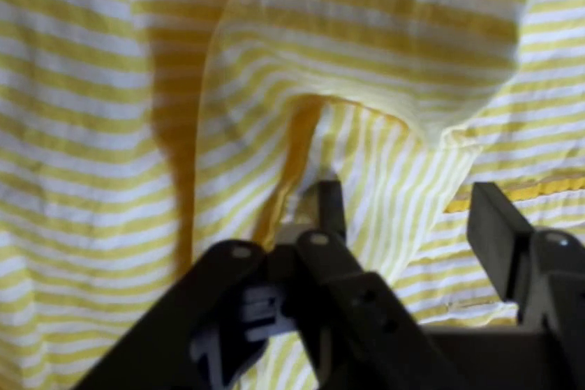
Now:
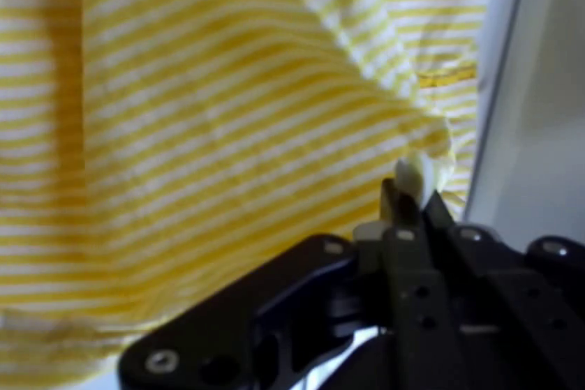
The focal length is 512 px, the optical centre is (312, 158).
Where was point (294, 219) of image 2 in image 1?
hidden
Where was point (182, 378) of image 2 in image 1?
on the gripper
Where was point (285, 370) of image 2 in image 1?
on the gripper
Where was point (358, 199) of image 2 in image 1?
hidden
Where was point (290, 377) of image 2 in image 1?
on the gripper
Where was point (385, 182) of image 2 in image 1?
moved
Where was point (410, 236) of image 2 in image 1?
on the gripper
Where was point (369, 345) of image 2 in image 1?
on the gripper
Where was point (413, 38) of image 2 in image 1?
out of view
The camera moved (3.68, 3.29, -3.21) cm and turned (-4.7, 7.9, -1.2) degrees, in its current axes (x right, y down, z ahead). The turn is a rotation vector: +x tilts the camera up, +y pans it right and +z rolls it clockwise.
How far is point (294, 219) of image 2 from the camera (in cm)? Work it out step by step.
Match in image 1: hidden, so can't triangulate
Estimated depth ≈ 19.8 cm
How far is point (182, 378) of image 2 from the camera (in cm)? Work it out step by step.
Match in image 1: it moves with the camera, so can't triangulate
Estimated depth ≈ 8.2 cm
